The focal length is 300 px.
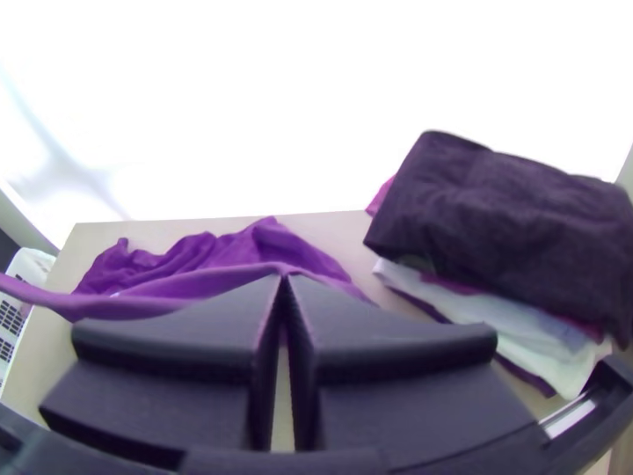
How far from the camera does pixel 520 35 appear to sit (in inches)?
11.80

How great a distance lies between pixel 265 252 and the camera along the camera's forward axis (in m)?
0.472

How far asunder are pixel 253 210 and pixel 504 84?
57.4cm

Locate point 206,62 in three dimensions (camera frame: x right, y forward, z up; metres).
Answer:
(-0.167, 0.385, 0.266)

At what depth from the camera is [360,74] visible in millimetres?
399

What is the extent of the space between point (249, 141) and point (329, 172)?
0.162 metres

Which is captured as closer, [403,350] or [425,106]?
[403,350]

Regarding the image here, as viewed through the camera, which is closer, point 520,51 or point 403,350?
point 403,350

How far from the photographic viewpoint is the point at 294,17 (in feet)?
1.071

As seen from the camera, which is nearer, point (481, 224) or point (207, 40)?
point (481, 224)

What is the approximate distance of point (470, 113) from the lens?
1.420 ft

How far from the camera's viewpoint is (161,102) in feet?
1.456

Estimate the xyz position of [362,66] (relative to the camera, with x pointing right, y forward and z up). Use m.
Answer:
(0.073, 0.387, 0.246)

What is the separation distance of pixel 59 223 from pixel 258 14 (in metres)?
1.044

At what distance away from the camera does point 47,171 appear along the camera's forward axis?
0.593 m

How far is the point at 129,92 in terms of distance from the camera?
0.422m

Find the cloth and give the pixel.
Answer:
[118, 299]

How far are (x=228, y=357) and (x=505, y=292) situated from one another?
283 mm
